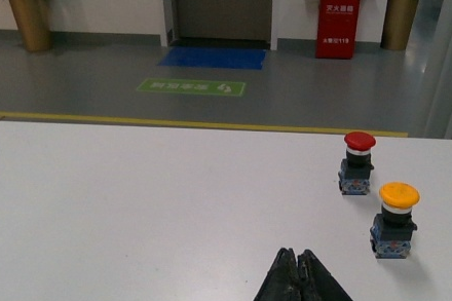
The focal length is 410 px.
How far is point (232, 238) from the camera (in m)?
0.445
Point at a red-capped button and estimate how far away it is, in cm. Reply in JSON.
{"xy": [360, 141], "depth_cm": 49.0}
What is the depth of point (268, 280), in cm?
8.6
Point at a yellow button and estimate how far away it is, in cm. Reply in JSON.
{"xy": [401, 195], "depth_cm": 38.7}
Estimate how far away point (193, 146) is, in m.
0.625
